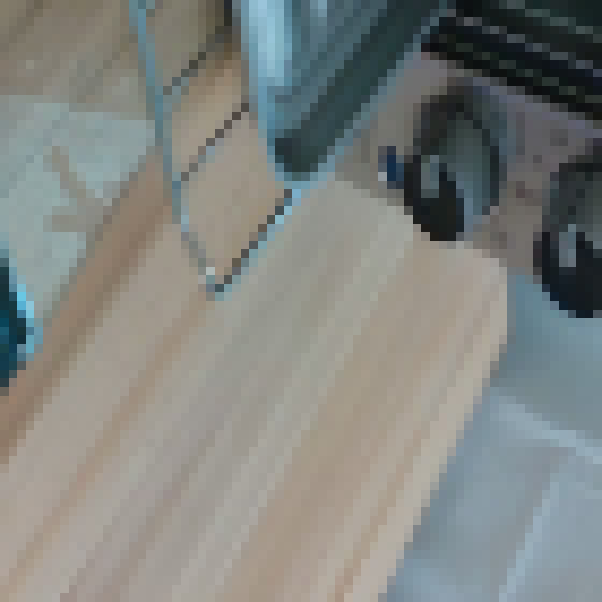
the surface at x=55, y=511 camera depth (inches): 18.3
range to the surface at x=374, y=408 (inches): 28.6
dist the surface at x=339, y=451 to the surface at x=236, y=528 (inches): 4.4
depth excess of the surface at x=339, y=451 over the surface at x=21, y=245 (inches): 11.1
